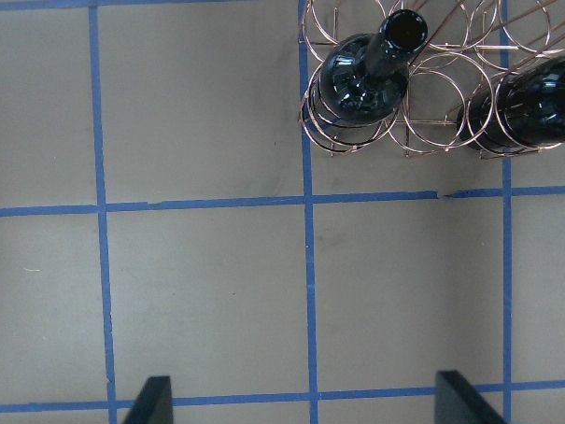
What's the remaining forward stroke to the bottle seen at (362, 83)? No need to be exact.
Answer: 18 centimetres
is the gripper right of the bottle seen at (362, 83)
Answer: no
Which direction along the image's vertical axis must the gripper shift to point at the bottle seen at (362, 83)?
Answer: up
